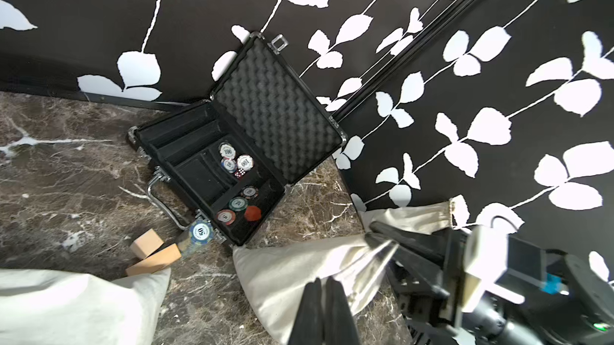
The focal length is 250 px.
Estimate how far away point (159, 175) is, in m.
0.46
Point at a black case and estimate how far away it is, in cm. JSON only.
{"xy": [261, 112], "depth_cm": 61.0}
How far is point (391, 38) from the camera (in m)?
0.77
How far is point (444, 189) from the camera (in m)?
0.78
